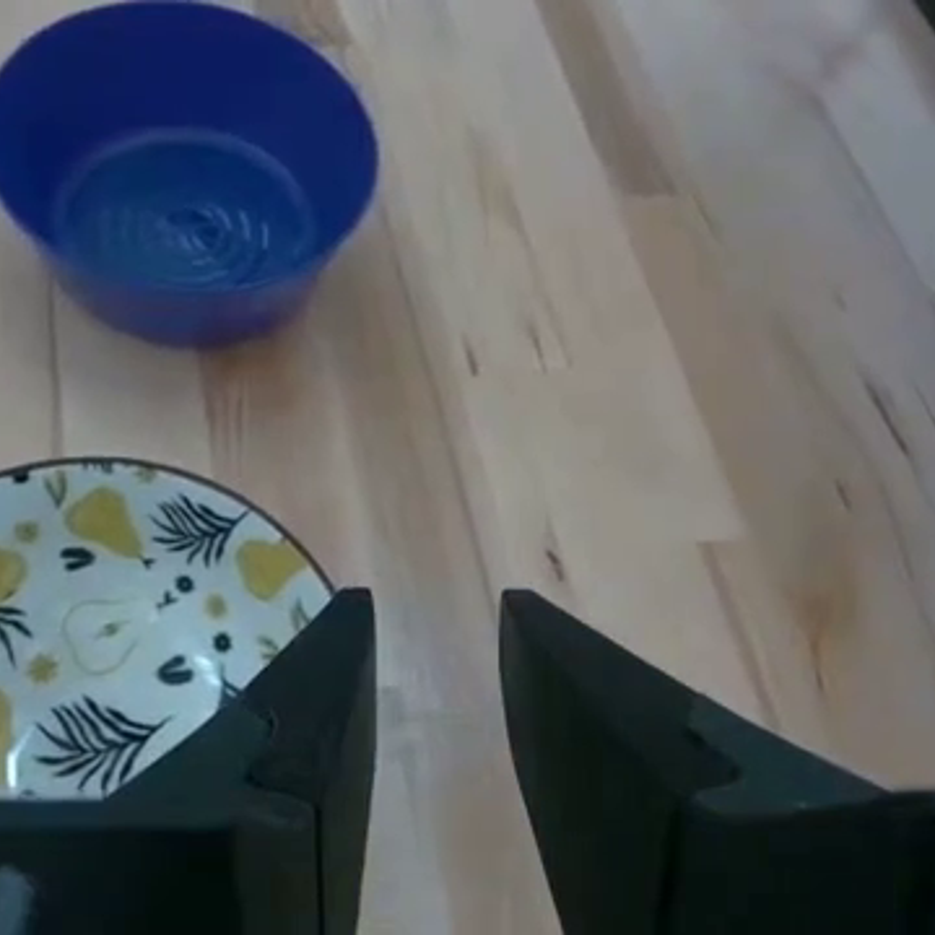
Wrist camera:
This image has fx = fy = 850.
[request] Current distance from fingertips to the patterned bowl located at (37, 632), in metres? No need to be exact.
[reply] 0.14 m
[request] Determine if the solid blue mini bowl located at (177, 138) is positioned left of the end effector.
[reply] yes
[request] In the wrist camera, up or down from the end effector centerline, how far is the solid blue mini bowl located at (177, 138), in metres? No need to be exact.
[reply] 0.06 m up
